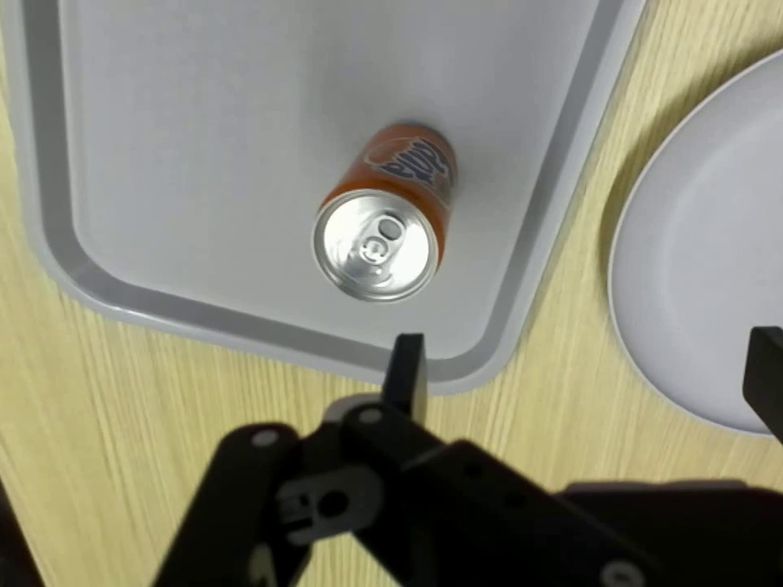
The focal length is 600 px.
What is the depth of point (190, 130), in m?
0.338
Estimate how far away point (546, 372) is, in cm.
41.2
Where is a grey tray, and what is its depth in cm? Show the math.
Position in the image: (192, 179)
Edge pixels: (22, 197), (570, 197)
Span in the image = 570 − 22 = 548 px
True span ≈ 31.8 cm
Depth = focal length × true span / span in the image = 600 × 31.8 / 548 = 34.8 cm
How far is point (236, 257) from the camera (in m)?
0.377
